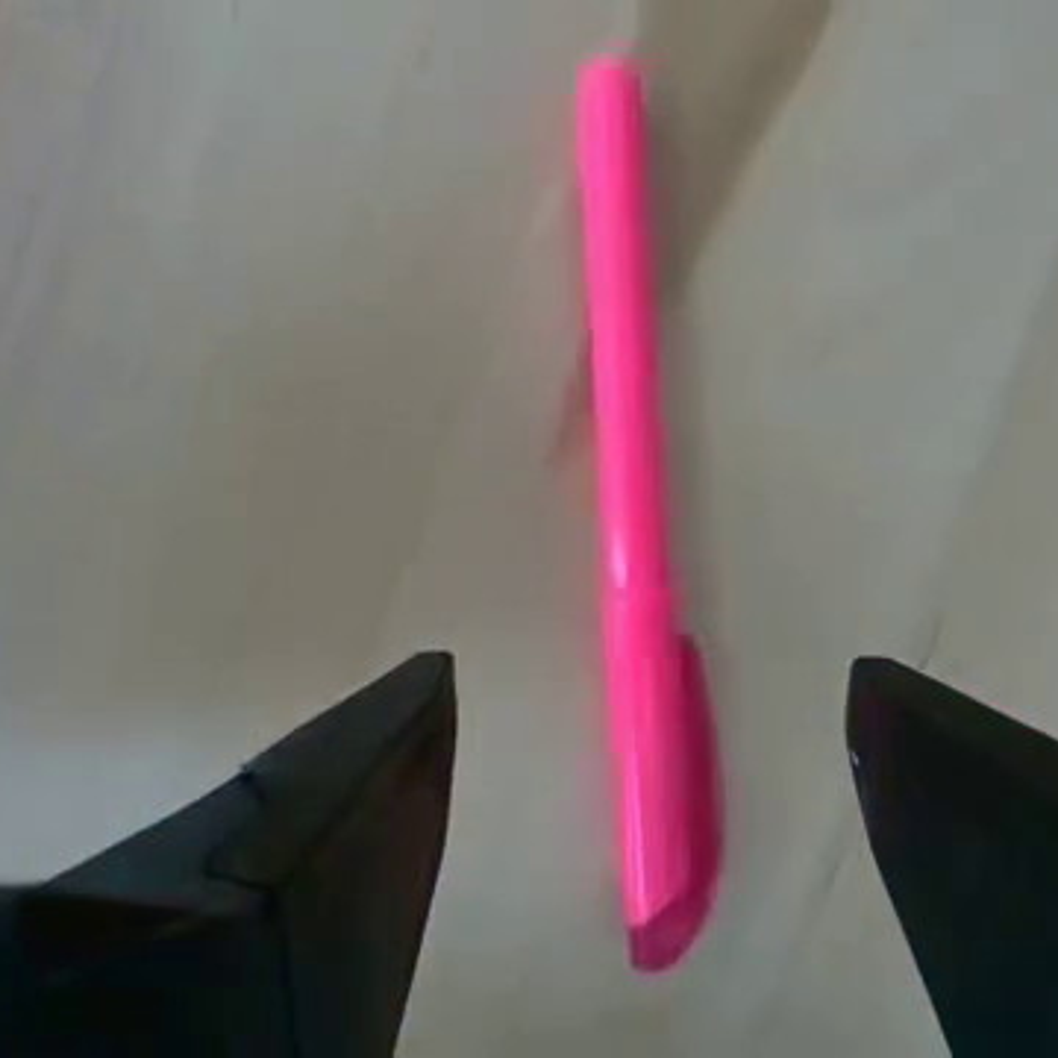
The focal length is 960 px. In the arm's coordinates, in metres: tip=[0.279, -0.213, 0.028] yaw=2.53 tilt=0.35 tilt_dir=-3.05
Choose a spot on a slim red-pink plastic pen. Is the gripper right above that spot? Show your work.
Slim red-pink plastic pen: pixel (630, 530)
Going straight down, the gripper lands at: (576, 628)
Gap right in the picture ≈ 0.007 m
Gap up in the picture ≈ 0.016 m
Picture right, in the arm's axes = (cos(yaw), sin(yaw)) = (cos(2.53), sin(2.53)) = (-0.819, 0.574)
Picture up, in the arm's axes = (-sin(yaw), cos(yaw)) = (-0.574, -0.819)
Move = gap right × picture right + gap up × picture up = 0.007 × (-0.819, 0.574) + 0.016 × (-0.574, -0.819) = (-0.015, -0.009) m
Goal = tip + move = (0.279, -0.213) + (-0.015, -0.009) = (0.264, -0.222) m
Distance to move = √((-0.015)² + (-0.009)²) = 0.017 m
Lined up (within 0.02 m)? 0.017 < 0.02, so yes
